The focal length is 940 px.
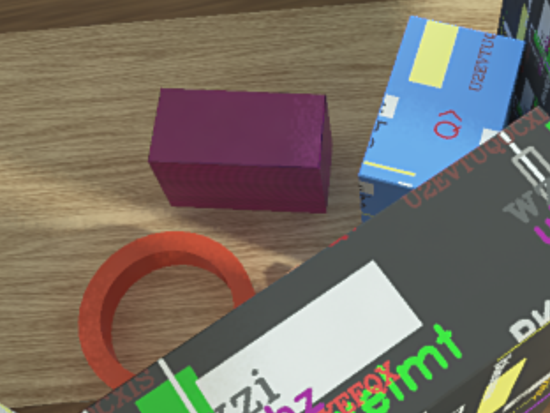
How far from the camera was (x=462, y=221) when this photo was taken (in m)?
0.269

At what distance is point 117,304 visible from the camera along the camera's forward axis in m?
0.578

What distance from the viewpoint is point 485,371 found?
0.845ft

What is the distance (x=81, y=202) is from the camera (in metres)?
0.611

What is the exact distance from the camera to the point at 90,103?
64.0 centimetres

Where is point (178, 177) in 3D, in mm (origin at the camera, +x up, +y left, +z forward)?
(17, 55, 560)

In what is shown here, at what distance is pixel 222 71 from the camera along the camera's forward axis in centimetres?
64.0

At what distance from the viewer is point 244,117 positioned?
21.59 inches

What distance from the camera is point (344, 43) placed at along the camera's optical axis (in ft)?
2.094

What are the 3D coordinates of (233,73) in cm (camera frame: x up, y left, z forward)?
(8.9, 2.7, 63.8)

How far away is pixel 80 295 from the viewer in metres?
0.585
